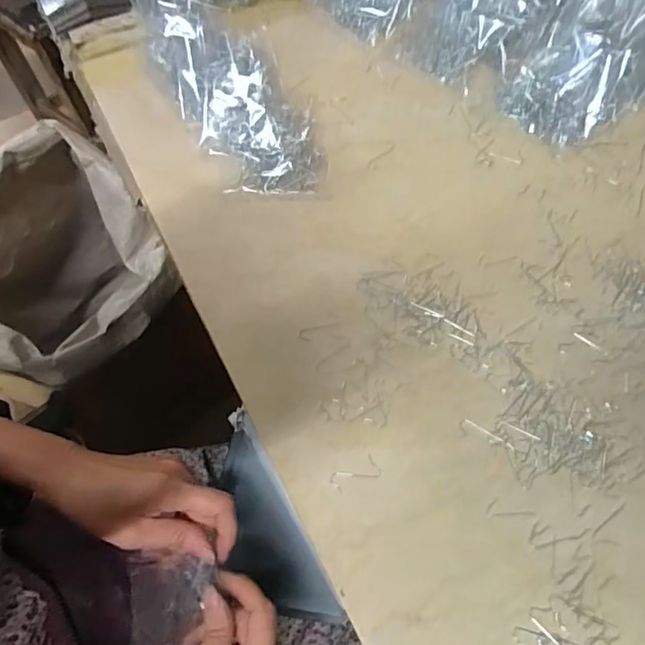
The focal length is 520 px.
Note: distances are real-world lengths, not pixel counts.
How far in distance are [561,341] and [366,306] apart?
0.151 metres

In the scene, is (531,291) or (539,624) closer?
(539,624)

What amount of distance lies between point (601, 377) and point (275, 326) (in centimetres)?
24.6

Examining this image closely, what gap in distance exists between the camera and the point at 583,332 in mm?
404

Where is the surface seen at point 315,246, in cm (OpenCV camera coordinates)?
(-0.7, -6.1, 42.7)

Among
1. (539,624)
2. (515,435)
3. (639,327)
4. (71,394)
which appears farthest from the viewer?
(71,394)

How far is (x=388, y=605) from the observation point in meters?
0.323

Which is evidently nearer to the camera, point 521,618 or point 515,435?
point 521,618

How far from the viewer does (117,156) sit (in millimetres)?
472

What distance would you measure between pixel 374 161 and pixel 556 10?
0.727ft

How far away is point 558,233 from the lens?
443mm

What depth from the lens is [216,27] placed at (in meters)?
0.504

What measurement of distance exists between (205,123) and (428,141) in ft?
0.653

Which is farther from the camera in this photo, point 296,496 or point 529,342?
point 529,342

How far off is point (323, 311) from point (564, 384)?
187 mm

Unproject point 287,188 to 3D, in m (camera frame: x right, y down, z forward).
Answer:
(-0.031, -0.113, 0.446)

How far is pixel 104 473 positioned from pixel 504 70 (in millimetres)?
488

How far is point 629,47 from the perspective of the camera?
0.465 metres

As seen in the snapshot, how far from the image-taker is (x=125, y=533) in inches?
12.95

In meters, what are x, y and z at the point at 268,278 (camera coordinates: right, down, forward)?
(-0.043, -0.034, 0.411)

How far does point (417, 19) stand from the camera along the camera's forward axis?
524 mm

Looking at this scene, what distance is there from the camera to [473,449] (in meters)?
0.364

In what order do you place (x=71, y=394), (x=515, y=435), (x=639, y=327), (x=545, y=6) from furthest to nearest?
(x=71, y=394), (x=545, y=6), (x=639, y=327), (x=515, y=435)
